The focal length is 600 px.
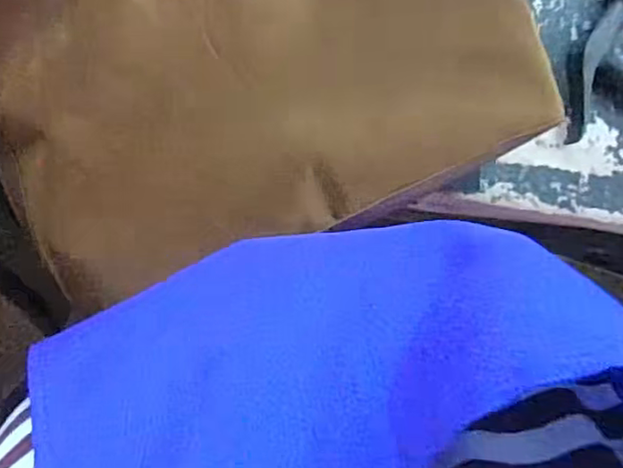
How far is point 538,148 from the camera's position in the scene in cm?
51.3

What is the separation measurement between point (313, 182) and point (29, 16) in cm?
19.1

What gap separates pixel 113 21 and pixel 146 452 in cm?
24.1

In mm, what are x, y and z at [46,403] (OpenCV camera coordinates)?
(-97, 61, 211)

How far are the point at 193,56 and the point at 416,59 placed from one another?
0.457ft

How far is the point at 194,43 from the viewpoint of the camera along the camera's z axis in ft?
1.14

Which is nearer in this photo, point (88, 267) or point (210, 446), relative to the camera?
point (210, 446)

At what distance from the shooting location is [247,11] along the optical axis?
0.36 metres

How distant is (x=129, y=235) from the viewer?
13.64 inches

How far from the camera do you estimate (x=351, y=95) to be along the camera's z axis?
372 millimetres

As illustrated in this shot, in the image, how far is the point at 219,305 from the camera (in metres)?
0.24

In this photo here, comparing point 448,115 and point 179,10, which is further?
point 448,115

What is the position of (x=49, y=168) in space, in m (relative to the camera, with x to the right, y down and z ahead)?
(-0.153, -0.038, 0.327)

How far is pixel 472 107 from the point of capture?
38.2 centimetres

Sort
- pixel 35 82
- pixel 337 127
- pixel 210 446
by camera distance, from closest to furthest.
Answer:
pixel 210 446 → pixel 35 82 → pixel 337 127

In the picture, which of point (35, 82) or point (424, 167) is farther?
point (424, 167)

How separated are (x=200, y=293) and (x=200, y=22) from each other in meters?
0.18

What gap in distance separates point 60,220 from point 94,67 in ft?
0.30

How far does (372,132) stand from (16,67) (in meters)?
0.21

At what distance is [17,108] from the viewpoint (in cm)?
32.2

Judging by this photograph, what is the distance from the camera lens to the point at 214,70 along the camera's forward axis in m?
0.35

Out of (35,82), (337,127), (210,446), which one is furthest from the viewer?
(337,127)

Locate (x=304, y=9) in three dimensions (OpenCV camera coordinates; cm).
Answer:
(-0.6, -14.1, 36.8)
